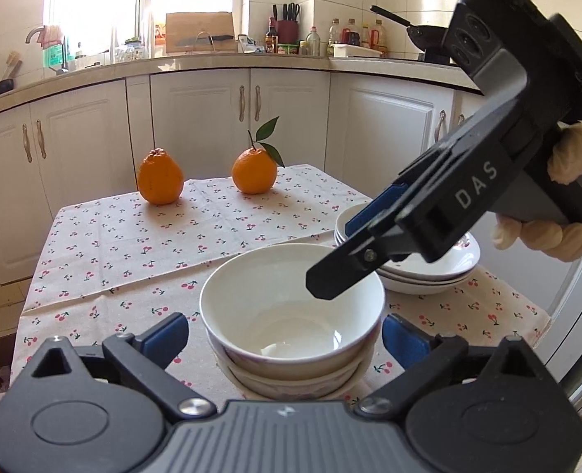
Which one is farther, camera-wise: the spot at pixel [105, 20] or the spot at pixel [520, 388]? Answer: spot at pixel [105, 20]
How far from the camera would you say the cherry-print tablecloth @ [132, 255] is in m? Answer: 0.357
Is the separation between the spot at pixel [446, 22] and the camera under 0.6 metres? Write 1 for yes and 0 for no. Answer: 0
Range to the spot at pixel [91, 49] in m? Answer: 1.066
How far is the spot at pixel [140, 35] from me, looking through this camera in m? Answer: 1.133
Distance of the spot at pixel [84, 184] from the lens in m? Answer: 0.932
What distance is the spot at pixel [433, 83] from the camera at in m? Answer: 0.784
